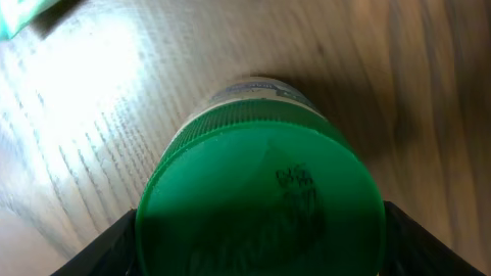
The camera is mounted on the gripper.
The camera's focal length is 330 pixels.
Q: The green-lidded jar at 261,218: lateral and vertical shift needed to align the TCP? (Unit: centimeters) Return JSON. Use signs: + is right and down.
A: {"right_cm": 0.2, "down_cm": -1.3}
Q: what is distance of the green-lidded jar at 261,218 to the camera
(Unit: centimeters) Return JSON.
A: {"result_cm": 8.3}
